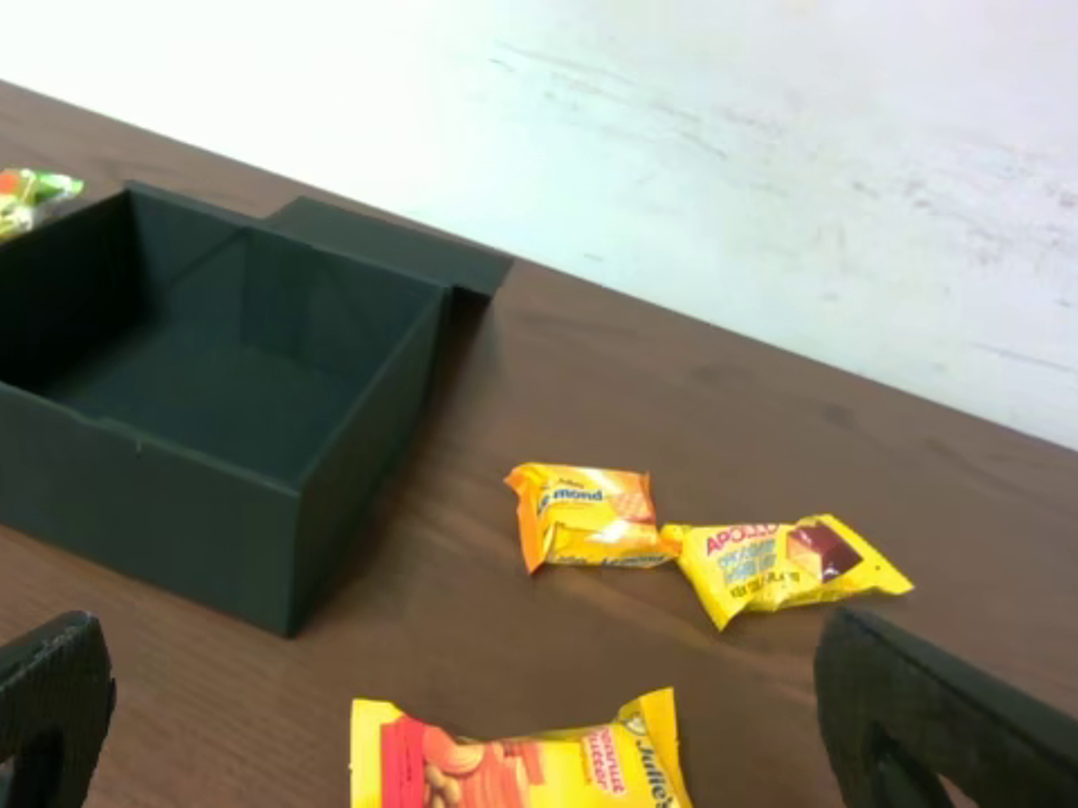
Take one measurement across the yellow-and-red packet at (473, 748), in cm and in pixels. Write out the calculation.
Real size ≈ 11.4 cm
Edges: (351, 748), (677, 748)
Apparent size = 677 - 351 = 326 px
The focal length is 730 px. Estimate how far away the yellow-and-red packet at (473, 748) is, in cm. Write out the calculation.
Distance = focal length · real size / apparent size = 730 · 11.4 / 326 = 25.5 cm
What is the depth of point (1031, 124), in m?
0.49
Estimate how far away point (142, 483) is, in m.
0.26
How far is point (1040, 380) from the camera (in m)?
0.55
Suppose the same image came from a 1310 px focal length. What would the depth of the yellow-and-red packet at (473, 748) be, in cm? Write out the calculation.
Distance = focal length · real size / apparent size = 1310 · 11.4 / 326 = 45.8 cm
